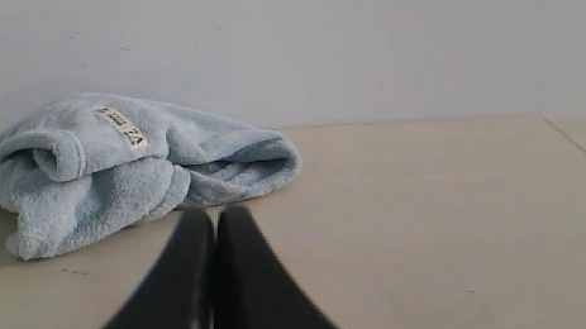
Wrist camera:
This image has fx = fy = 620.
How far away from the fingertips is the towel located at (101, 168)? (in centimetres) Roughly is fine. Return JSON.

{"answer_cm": 37}

